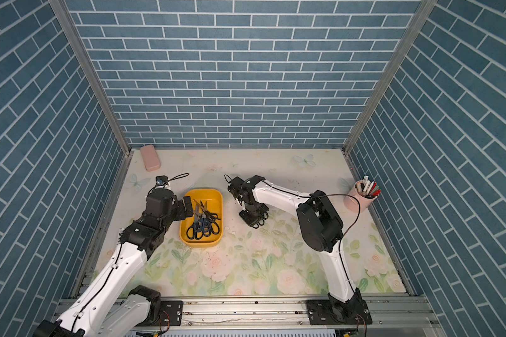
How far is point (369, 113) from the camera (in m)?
1.08
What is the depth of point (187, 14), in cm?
78.6
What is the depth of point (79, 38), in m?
0.83
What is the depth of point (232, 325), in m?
0.74
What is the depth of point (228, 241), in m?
0.91
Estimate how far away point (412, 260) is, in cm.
83.7
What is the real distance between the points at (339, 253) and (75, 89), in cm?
103.3
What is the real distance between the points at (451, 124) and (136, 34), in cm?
106.5
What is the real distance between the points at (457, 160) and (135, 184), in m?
1.18
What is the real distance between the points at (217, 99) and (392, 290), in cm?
99.4
